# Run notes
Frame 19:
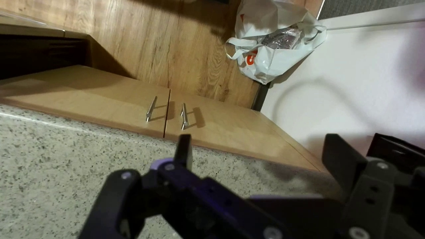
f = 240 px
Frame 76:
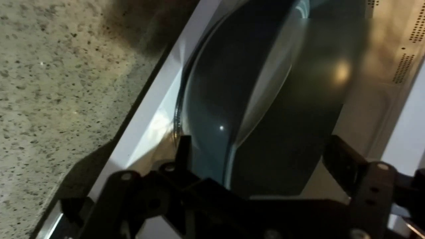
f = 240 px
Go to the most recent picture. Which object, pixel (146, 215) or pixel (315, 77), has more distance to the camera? I think pixel (315, 77).
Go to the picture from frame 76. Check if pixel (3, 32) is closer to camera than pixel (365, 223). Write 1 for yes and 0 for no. 0
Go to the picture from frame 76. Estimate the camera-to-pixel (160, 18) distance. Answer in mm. Somewhere near 288 millimetres.
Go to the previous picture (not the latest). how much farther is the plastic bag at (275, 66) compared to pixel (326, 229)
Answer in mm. Looks like 818 millimetres.
